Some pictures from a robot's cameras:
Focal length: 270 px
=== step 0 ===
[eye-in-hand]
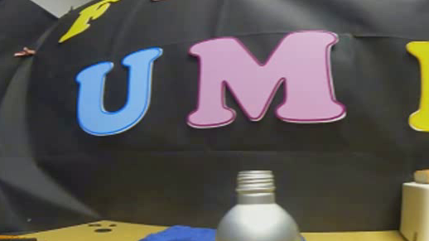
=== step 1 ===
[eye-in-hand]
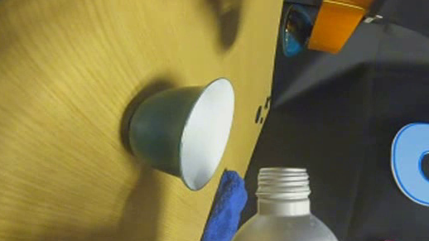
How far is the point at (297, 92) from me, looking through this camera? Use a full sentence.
The range from the camera to the point at (297, 92) is 60.4cm.

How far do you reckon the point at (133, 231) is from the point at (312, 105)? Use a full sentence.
The actual distance between the point at (133, 231) and the point at (312, 105) is close to 52.4cm.

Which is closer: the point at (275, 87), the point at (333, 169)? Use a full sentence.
Measured from the camera, the closer of the point at (275, 87) and the point at (333, 169) is the point at (333, 169).

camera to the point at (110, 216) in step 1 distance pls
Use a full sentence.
The range from the camera to the point at (110, 216) in step 1 is 14.1cm.

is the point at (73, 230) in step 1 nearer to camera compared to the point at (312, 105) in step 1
Yes

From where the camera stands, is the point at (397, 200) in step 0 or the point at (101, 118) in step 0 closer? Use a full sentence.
Of the two, the point at (397, 200) in step 0 and the point at (101, 118) in step 0, the one nearest the camera is the point at (397, 200) in step 0.

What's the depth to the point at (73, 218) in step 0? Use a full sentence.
Relative to the camera, the point at (73, 218) in step 0 sits at a depth of 71.0cm.

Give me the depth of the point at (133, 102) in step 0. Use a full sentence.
Along the camera's viewing axis, the point at (133, 102) in step 0 is 71.5cm out.

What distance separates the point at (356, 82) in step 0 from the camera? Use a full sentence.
Seen from the camera, the point at (356, 82) in step 0 lies at a depth of 53.8cm.

